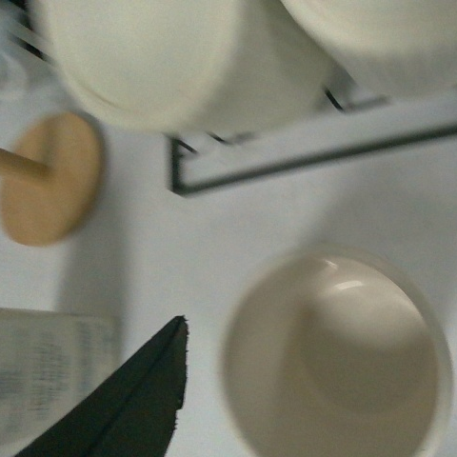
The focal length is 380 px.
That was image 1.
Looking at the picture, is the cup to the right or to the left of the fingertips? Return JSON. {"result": "right"}
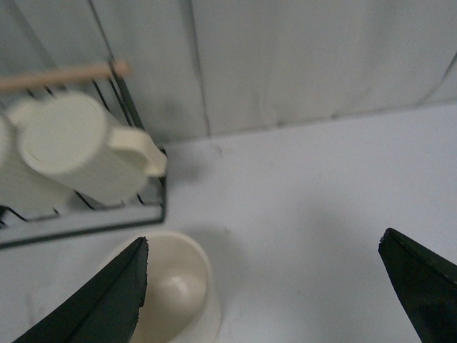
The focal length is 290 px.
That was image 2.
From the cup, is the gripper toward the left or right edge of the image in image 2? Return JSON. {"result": "right"}
